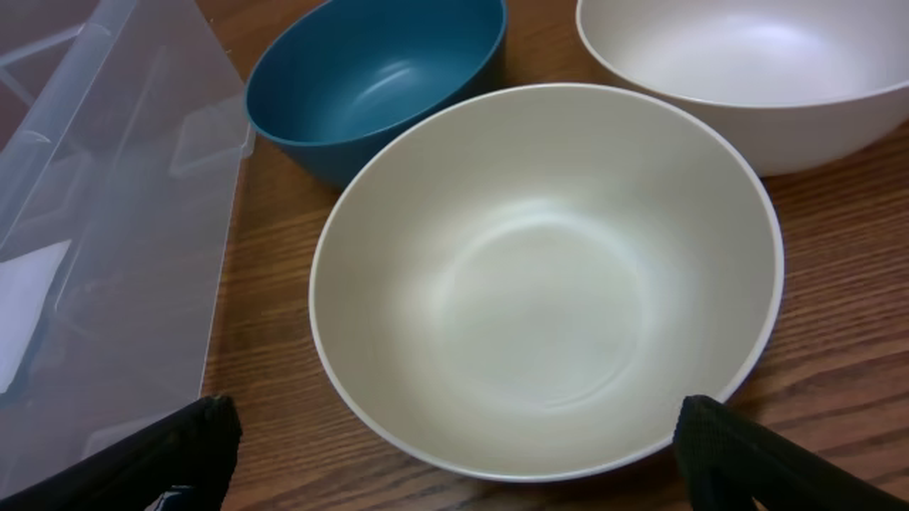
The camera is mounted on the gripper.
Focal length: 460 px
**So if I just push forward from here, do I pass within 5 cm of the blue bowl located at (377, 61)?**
no

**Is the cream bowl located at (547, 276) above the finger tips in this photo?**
yes

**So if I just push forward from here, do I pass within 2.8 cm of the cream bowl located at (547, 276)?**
no

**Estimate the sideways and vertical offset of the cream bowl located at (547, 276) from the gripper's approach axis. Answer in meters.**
0.048 m to the right, then 0.036 m down

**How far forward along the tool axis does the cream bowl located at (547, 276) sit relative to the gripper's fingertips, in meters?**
0.136 m

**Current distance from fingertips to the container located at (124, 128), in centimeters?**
22.4 cm

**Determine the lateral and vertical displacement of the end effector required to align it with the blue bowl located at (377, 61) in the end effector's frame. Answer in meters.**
0.058 m to the left, then 0.059 m up

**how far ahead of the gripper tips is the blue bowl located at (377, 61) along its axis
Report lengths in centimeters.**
30.5 cm

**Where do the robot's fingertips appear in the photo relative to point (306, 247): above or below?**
below

